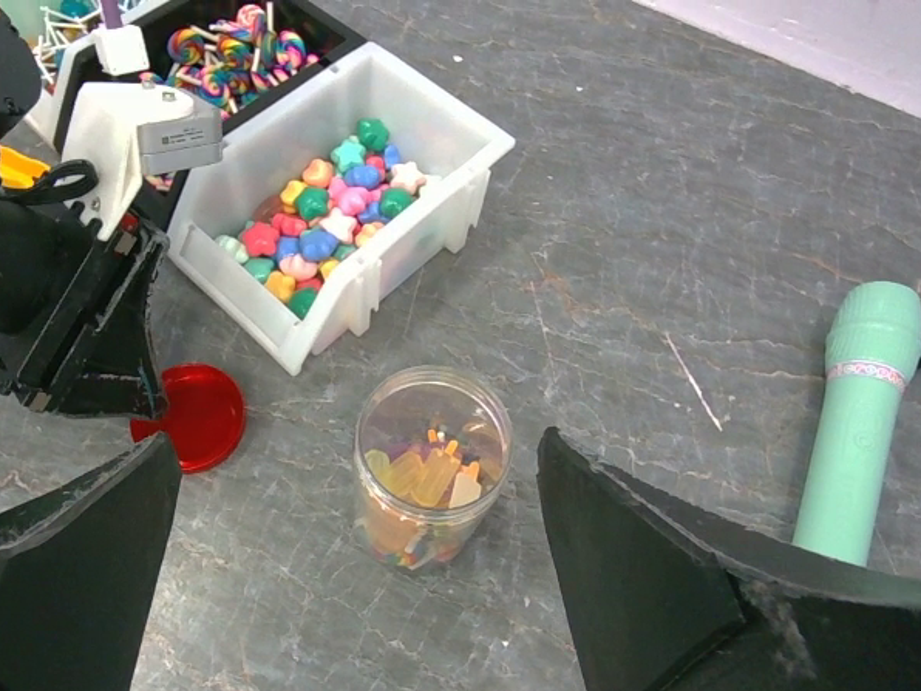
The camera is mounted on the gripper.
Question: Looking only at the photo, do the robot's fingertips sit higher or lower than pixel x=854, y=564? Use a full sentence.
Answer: The robot's fingertips are higher in the photo.

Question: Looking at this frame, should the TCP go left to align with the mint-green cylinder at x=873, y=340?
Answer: No.

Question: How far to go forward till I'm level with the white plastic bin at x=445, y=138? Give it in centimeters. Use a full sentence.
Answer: The fingertips would draw level with the white plastic bin at x=445, y=138 after a forward move of 29.4cm.

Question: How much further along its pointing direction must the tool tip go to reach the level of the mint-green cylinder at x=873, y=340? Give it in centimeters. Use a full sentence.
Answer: To be level with the mint-green cylinder at x=873, y=340, the gripper must still advance 16.8cm.

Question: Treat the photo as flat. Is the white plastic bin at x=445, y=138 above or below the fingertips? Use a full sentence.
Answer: In the photo, the white plastic bin at x=445, y=138 is above the fingertips.

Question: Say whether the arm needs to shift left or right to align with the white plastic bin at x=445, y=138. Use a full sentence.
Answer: The lateral correction needed for the white plastic bin at x=445, y=138 is to the right.

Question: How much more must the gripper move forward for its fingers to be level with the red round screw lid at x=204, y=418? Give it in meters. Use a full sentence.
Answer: Counting only the direction the gripper points, the red round screw lid at x=204, y=418 is ahead of the jaw tips by 0.141m.

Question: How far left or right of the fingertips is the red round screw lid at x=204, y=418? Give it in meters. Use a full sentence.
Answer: The left-right offset of the red round screw lid at x=204, y=418 with respect to the end effector is 0.089m to the left.

